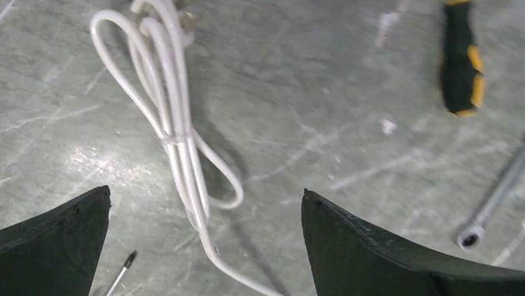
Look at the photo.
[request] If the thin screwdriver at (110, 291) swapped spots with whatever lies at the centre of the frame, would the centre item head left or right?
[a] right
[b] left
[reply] [b]
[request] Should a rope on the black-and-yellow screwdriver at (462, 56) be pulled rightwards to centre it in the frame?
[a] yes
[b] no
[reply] [b]
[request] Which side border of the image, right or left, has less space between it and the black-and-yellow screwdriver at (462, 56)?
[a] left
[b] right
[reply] [b]
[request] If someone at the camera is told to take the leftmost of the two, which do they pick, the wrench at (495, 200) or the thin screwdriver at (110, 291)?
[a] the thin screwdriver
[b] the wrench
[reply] [a]
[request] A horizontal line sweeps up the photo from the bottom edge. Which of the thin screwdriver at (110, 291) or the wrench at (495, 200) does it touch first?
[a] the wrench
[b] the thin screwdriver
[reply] [b]
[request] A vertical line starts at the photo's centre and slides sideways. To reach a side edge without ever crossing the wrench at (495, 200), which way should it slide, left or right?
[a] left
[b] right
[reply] [a]
